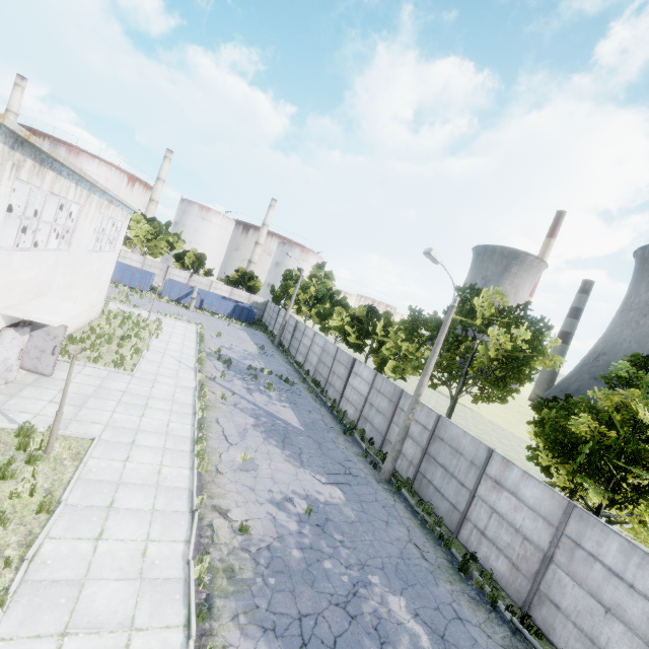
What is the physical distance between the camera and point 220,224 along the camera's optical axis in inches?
2960

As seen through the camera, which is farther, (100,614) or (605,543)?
(605,543)

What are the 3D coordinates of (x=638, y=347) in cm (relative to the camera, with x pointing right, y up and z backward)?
(6583, -479, -6806)

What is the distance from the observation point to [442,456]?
46.3 ft

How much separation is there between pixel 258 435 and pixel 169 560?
7340 mm

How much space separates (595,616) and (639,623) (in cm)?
95

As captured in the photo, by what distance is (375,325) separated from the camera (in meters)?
31.5

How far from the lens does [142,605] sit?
632 centimetres

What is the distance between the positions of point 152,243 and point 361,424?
137 feet

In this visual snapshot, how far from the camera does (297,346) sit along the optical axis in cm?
3400

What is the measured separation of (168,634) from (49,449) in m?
6.21

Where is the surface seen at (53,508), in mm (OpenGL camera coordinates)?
(-6377, -4327, -7629)

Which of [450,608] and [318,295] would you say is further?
[318,295]

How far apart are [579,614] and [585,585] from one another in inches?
29.6

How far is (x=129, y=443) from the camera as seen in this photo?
10922mm

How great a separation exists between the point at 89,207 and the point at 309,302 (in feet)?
86.5

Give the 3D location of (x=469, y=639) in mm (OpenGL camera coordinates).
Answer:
(3684, -8028, -8273)

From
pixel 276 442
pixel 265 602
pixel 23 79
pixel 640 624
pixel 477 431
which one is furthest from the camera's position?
pixel 23 79

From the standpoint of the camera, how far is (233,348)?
28797 millimetres

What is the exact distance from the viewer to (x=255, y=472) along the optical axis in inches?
470

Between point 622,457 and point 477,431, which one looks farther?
point 477,431

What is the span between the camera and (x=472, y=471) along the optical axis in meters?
12.7

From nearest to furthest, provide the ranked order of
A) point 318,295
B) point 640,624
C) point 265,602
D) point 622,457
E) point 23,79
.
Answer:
point 265,602 < point 640,624 < point 622,457 < point 318,295 < point 23,79
